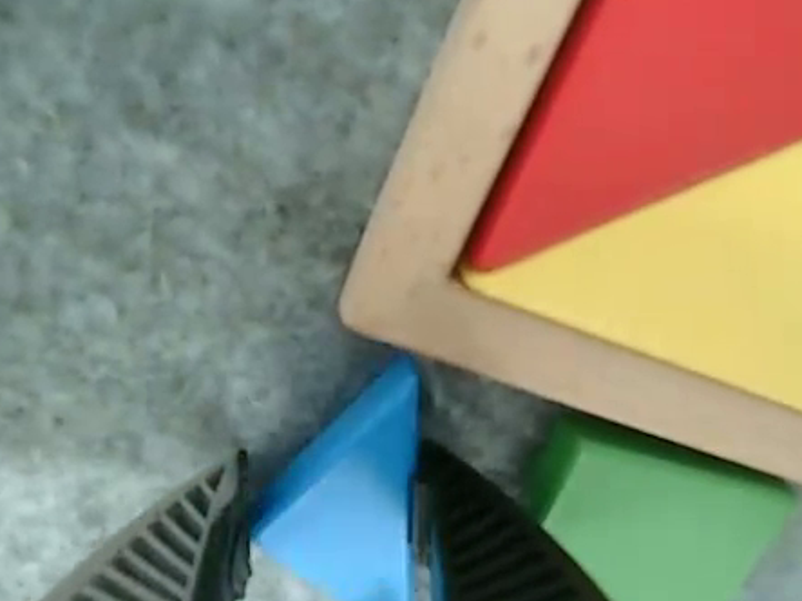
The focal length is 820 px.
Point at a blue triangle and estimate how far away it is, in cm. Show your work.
Pixel: (353, 507)
Endpoints: (262, 493), (412, 498)
Apparent size = √((412 − 262)² + (498 − 493)²) = 150 px
Actual size ≈ 2.2 cm
Distance = focal length × actual size / apparent size = 820 × 2.2 / 150 = 12.0 cm
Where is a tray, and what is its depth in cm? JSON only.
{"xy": [444, 143], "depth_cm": 9.0}
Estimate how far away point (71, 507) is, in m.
0.120
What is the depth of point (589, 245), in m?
0.096
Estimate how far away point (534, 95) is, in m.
0.089
